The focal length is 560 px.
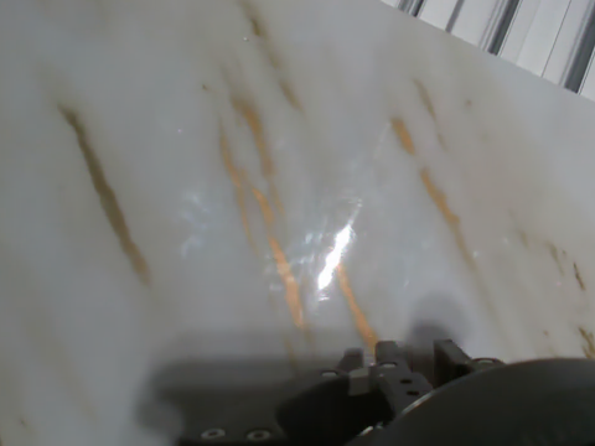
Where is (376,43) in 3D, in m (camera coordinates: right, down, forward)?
(0.039, -0.088, 0.275)

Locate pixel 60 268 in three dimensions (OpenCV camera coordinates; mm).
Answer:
(-103, 20, 250)

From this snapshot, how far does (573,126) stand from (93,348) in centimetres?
24.8

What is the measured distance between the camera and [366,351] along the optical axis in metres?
0.251

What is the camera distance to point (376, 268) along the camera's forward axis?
0.846ft

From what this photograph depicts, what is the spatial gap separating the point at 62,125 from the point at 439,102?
6.96 inches

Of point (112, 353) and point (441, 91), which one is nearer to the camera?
point (112, 353)

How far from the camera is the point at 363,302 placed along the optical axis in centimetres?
25.5

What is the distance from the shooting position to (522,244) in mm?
264

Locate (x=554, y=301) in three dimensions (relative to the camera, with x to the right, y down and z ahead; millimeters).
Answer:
(121, 37, 260)

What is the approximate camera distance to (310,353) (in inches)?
9.84

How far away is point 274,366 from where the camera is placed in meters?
0.248

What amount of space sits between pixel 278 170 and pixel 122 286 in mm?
87

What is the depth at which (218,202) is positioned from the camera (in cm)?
25.8

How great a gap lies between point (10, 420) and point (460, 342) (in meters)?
0.197

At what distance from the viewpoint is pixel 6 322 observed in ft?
0.804

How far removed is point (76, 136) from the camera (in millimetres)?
259

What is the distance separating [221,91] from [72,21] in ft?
0.248

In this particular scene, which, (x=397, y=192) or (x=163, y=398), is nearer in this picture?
(x=163, y=398)

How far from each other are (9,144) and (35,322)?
0.080 m

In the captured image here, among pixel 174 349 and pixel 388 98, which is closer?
pixel 174 349
